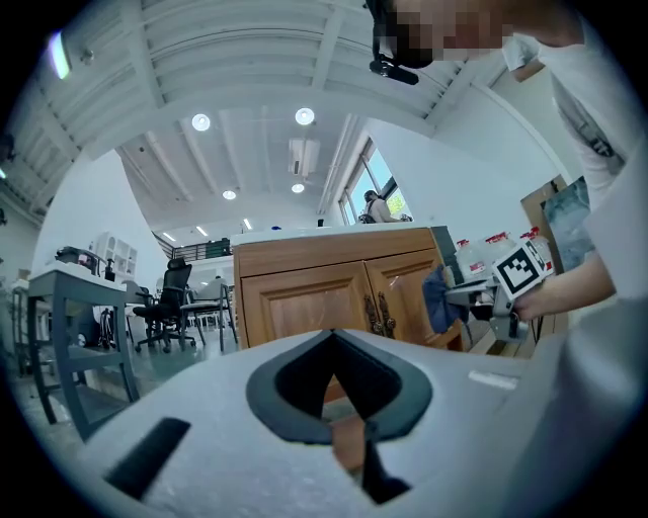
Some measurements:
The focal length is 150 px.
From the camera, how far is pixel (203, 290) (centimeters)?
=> Looks like 148.0 cm.
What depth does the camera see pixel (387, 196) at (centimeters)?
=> Looks like 380.0 cm.
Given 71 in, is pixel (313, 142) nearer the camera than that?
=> nope
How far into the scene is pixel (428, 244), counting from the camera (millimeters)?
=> I'd say 423 mm.
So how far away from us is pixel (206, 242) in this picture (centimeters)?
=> Close to 584.8 cm.
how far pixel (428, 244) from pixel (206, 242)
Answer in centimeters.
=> About 800.4 cm, straight-line.
